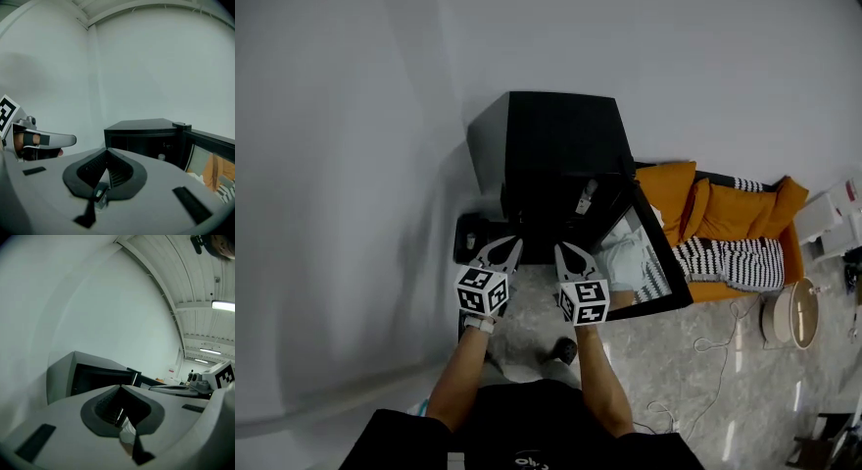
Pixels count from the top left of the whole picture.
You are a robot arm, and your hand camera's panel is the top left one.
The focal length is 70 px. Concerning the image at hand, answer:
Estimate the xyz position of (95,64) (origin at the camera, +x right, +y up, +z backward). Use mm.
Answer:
(-237, 619, -659)

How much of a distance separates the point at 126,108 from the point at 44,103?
2.123 feet

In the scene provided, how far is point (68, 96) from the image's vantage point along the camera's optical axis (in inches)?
18.66

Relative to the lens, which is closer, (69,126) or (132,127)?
(132,127)

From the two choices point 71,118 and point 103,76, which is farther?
point 103,76

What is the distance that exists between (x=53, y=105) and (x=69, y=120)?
18.2 centimetres

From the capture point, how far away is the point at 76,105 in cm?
55.5

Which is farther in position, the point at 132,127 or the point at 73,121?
the point at 73,121

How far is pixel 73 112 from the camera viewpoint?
517 mm

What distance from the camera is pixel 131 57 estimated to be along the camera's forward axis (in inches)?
22.36

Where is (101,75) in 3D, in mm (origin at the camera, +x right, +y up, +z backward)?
(-165, 459, -679)

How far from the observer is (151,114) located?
0.584 metres

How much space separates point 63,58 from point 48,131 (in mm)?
621

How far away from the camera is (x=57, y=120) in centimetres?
38.2

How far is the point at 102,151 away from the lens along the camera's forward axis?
95mm

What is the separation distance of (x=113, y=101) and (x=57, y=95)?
0.483 meters

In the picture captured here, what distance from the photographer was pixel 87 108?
681 mm
